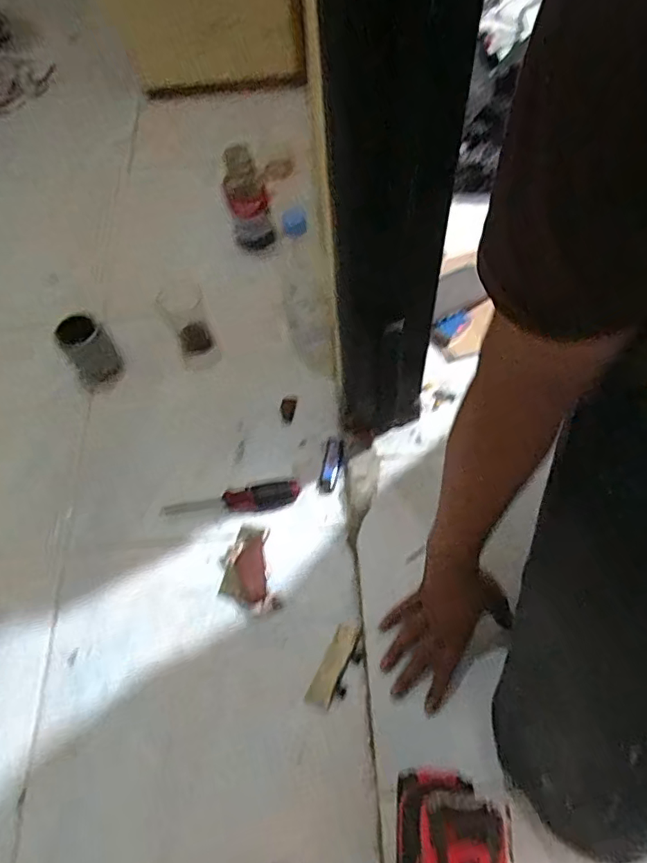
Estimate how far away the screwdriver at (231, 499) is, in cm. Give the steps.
Edge pixels: (162, 515), (301, 489)
True size across the view ~ 19.4 cm
Apparent size = sqrt((301 - 162)**2 + (515 - 489)**2) = 141 px
Focal length ~ 550 px
Depth = focal length * true size / apparent size = 550 * 19.4 / 141 = 75.7 cm
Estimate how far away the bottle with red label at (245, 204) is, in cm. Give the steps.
Edge pixels: (232, 144), (261, 250)
True size across the view ~ 18.8 cm
Apparent size = sqrt((261 - 232)**2 + (250 - 144)**2) = 110 px
Depth = focal length * true size / apparent size = 550 * 18.8 / 110 = 94.0 cm
